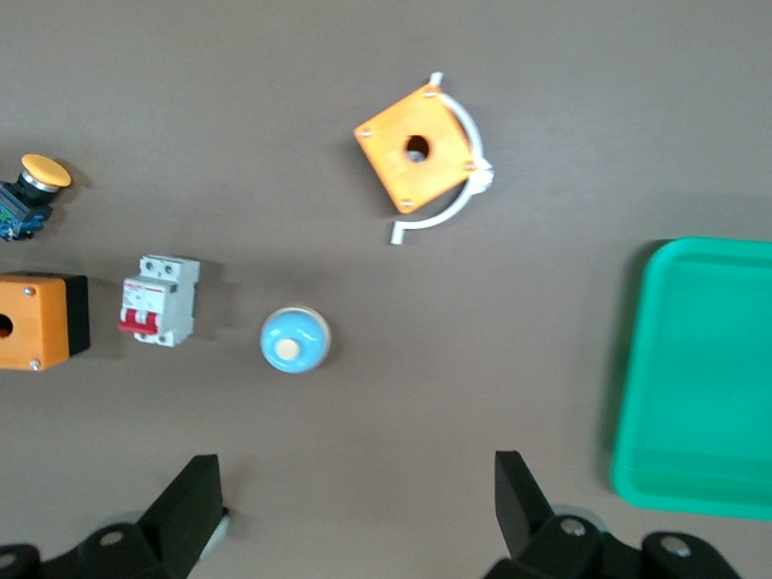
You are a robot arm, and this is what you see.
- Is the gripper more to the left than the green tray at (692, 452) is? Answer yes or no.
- Yes.
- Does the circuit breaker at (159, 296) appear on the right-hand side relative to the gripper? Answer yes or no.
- No.
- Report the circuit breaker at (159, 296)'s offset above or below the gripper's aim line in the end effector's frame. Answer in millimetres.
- 29 millimeters up.
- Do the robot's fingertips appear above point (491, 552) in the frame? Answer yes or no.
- Yes.
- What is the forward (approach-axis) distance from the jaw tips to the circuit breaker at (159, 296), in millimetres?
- 234 millimeters.
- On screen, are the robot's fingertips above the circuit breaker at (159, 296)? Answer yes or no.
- No.
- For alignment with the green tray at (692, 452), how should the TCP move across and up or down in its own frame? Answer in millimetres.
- 319 millimeters right / 137 millimeters down.
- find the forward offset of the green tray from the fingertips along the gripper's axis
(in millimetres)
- 284 millimeters.
